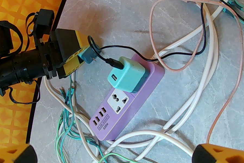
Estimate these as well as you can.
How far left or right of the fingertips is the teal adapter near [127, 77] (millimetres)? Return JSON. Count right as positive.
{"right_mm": 20}
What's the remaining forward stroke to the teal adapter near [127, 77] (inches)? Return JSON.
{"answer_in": 5.6}
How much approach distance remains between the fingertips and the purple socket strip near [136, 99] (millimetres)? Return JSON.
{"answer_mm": 157}
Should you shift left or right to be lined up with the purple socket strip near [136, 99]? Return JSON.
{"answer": "right"}
